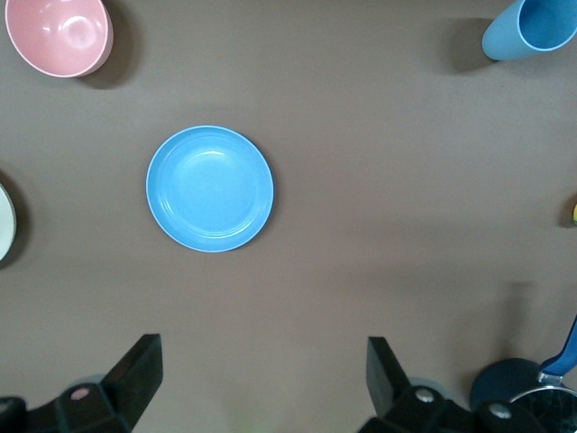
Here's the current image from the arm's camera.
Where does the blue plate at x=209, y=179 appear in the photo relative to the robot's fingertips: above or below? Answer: above
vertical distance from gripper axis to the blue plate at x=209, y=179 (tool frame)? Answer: up: 7.4 centimeters
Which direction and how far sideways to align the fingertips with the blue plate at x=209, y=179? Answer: left: 11.4 centimeters
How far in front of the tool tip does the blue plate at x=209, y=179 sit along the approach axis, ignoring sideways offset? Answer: roughly 40.2 centimeters
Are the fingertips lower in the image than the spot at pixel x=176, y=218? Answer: yes
